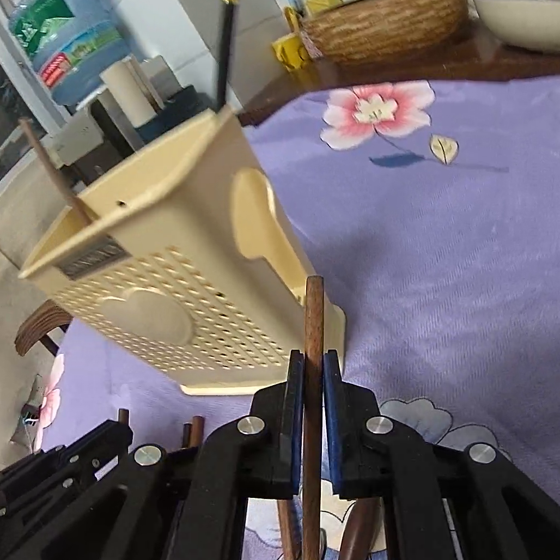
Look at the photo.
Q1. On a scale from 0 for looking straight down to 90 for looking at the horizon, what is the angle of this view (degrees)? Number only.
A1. 51

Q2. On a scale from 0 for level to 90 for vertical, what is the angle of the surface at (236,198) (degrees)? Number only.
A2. 81

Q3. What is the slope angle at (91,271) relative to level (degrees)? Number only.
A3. 87

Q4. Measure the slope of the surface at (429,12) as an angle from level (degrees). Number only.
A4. 80

